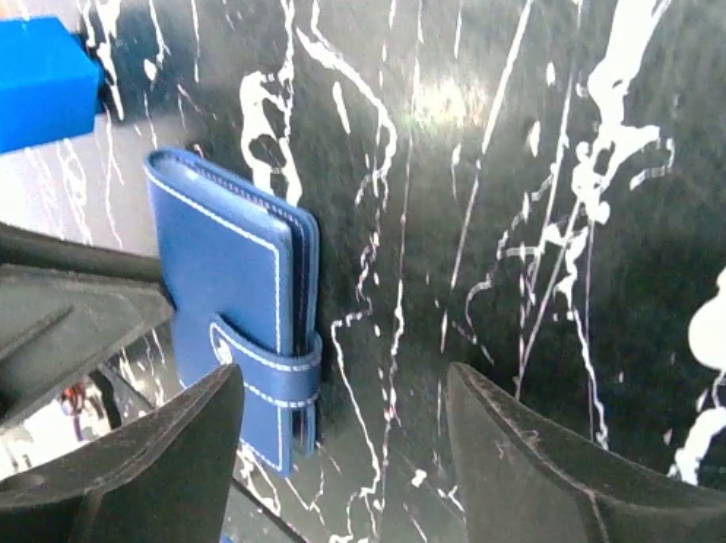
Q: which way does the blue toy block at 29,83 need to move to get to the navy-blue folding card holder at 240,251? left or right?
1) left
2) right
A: 2
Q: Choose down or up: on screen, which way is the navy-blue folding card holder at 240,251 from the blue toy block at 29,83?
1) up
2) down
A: 2
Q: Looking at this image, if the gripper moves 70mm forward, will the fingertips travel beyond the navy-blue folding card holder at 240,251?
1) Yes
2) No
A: 1
